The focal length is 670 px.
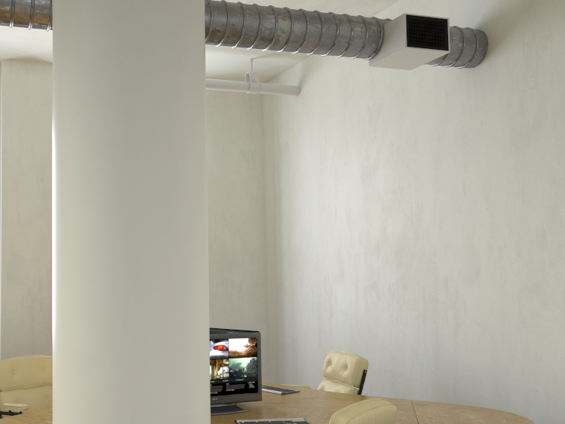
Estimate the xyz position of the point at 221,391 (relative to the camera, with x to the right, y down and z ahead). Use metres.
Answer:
(-0.44, 1.31, 4.85)

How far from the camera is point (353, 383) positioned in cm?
605

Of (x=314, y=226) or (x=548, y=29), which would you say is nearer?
(x=548, y=29)

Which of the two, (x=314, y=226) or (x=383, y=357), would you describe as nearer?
(x=383, y=357)

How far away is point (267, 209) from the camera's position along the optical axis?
31.2ft

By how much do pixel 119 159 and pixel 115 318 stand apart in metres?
0.47

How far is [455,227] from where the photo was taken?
20.7 feet

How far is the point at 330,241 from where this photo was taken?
26.5 ft

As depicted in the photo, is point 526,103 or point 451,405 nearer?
point 451,405

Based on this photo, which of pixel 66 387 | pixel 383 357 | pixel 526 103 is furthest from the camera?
pixel 383 357

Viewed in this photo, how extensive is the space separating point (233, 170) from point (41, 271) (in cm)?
305

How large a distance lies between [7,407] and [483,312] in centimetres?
401

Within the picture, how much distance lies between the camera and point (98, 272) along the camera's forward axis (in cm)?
193

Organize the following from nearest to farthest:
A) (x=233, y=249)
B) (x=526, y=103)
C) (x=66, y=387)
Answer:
(x=66, y=387), (x=526, y=103), (x=233, y=249)

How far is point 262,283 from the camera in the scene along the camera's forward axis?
947 centimetres

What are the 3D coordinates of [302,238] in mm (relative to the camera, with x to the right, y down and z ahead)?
(227, 330, 8647)

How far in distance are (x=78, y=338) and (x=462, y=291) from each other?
478cm

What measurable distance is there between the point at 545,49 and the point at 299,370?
4730mm

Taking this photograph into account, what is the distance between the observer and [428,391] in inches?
258

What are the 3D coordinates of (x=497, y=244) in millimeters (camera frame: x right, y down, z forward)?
(1686, 267, 5891)

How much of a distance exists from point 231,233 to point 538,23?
4814 mm

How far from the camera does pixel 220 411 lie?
4.73m

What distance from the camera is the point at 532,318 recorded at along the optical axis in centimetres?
556
